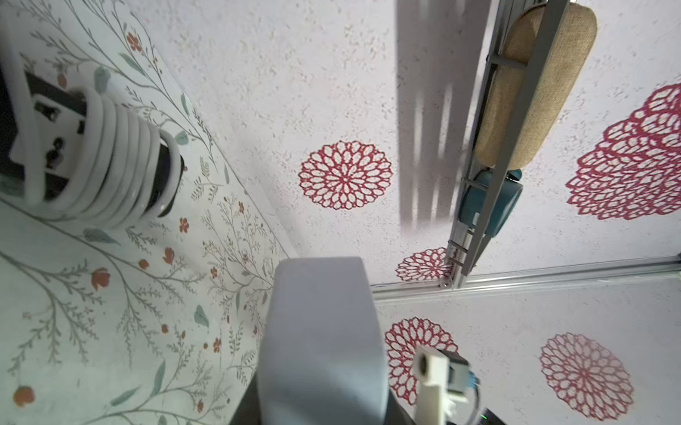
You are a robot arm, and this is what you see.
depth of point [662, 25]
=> Close to 343 millimeters.
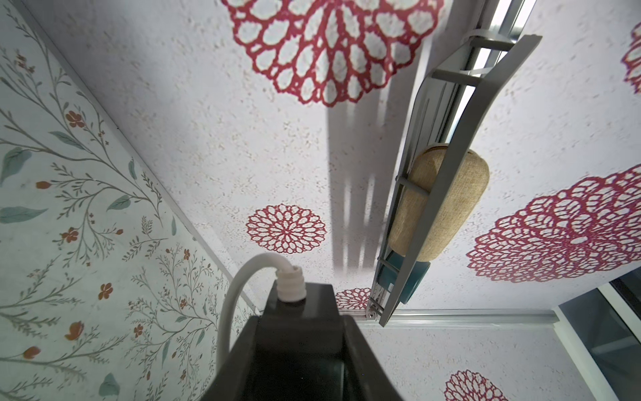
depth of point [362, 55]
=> Close to 233 millimeters.
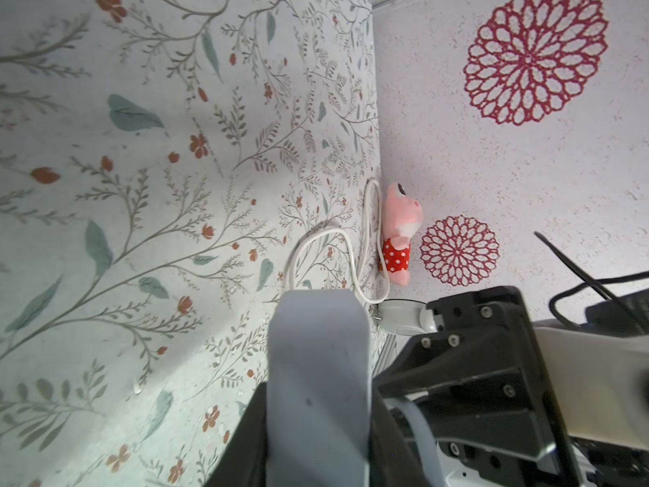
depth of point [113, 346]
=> Close to 151 millimeters.
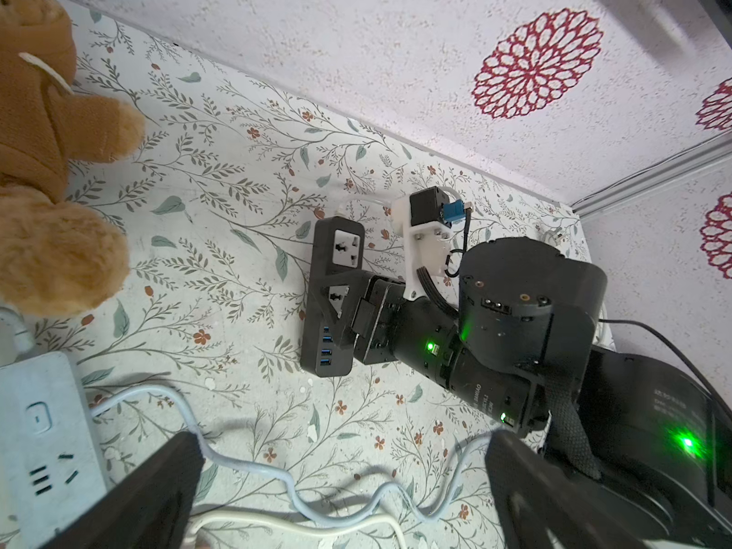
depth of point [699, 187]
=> Close to 673 millimeters.
